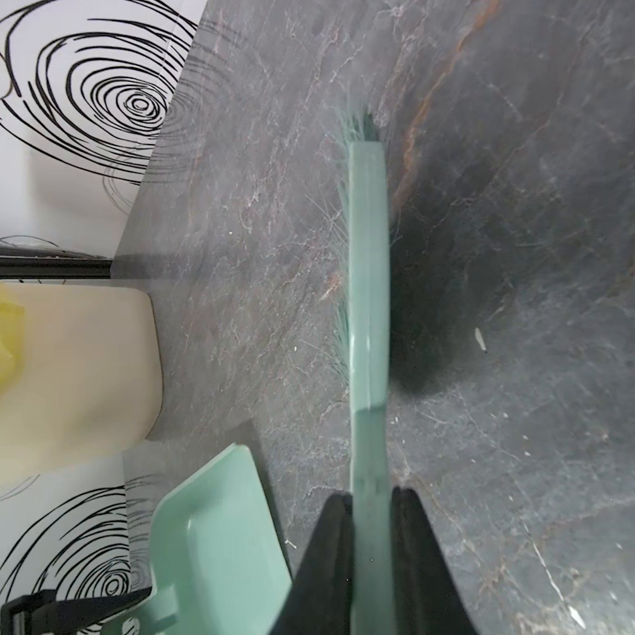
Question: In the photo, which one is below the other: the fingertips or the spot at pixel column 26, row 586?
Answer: the spot at pixel column 26, row 586

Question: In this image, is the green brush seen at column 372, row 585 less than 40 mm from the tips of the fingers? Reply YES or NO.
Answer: YES

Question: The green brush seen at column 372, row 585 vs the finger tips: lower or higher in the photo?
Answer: lower

